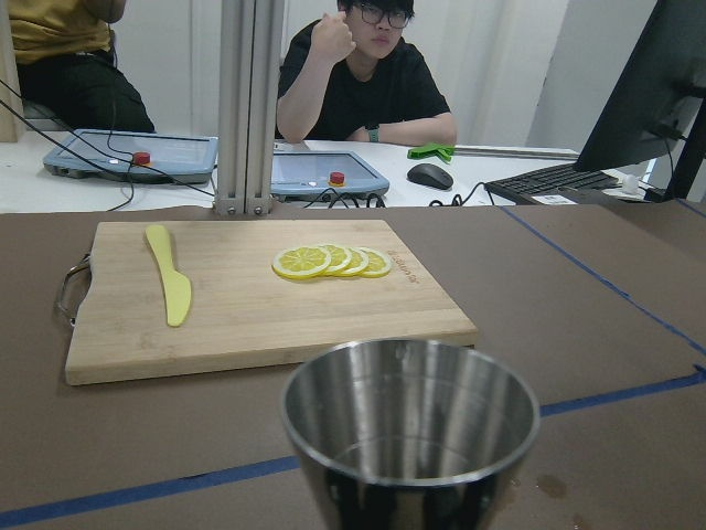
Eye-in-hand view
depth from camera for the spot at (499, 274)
601mm.
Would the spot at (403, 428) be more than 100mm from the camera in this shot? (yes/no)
Yes.
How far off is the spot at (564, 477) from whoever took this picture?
348mm.
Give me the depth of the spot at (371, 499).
142mm.
